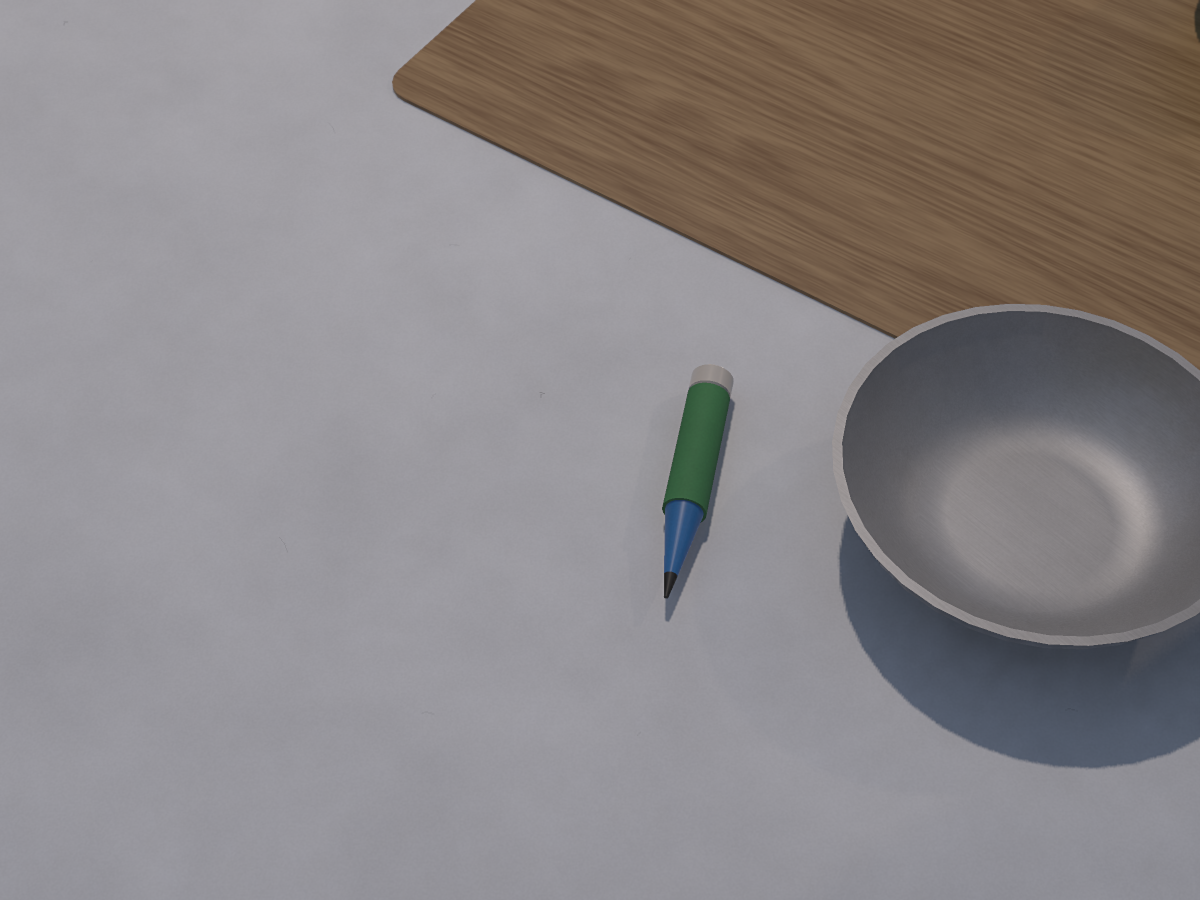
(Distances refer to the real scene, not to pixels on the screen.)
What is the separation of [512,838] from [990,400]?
0.21m

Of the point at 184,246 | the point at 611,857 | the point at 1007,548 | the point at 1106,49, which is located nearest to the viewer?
the point at 611,857

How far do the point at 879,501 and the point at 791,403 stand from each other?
0.188ft

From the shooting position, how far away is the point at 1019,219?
0.68m

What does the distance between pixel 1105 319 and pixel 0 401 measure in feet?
1.17

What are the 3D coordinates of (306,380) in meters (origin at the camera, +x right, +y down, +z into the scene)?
(-0.097, -0.023, 0.639)

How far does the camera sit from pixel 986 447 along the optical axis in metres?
0.61

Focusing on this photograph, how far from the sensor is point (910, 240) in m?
0.68

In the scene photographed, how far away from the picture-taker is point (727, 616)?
0.58 meters

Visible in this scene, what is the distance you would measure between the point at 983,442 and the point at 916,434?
0.02 meters

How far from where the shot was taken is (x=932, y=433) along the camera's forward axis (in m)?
0.61

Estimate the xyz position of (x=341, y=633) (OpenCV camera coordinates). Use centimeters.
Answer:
(-7.7, 5.5, 57.9)

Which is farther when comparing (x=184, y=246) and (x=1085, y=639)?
(x=184, y=246)

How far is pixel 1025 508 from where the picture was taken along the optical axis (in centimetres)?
60.0

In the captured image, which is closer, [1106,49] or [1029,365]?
[1029,365]

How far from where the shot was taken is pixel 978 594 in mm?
581

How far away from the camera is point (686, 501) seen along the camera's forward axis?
23.35 inches
